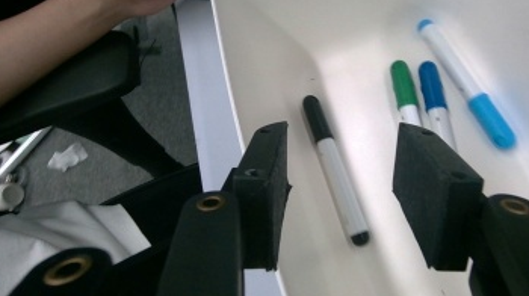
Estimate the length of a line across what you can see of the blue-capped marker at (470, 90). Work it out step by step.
Physical span ≈ 13.3 cm
Edge pixels: (421, 21), (510, 147)
Span in pixels = √((510 - 421)² + (147 - 21)²) = 154 px
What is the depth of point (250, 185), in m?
0.073
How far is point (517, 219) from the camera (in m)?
0.064
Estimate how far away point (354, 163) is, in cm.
27.9
